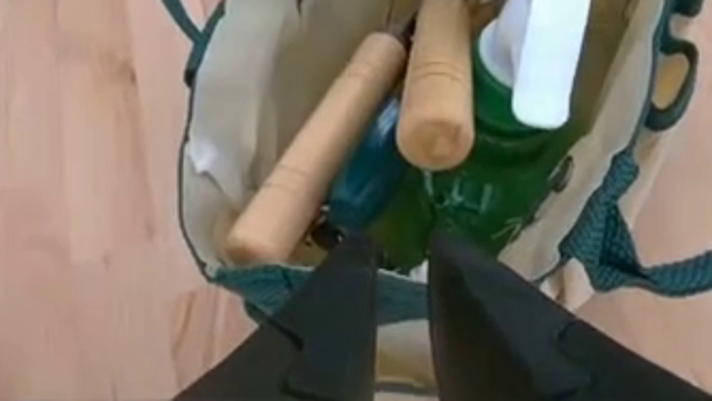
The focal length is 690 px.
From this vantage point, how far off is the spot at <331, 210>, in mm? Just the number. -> 192
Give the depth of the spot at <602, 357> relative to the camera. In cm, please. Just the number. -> 6.8
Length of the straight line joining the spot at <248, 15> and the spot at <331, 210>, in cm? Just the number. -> 6.4
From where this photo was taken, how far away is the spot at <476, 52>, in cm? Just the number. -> 19.7
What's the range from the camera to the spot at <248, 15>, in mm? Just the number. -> 202
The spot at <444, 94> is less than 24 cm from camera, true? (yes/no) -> Yes.
